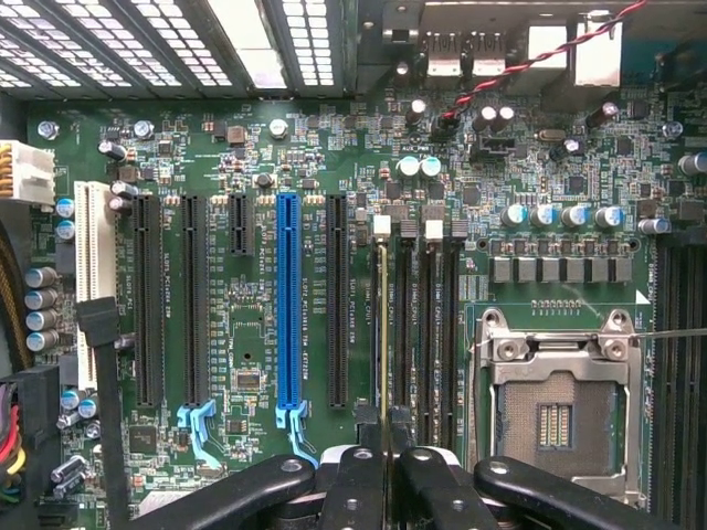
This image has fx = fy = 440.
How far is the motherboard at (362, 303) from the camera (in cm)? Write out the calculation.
True size ≈ 27.0 cm
Endpoints: (36, 316), (655, 292)
Size in pixels = sqrt((655 - 36)^2 + (316 - 292)^2) = 619 px
Depth = focal length * true size / size in pixels = 440 * 27.0 / 619 = 19.2 cm
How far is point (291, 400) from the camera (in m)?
0.184
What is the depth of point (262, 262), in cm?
19.1
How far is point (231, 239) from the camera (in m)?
0.183
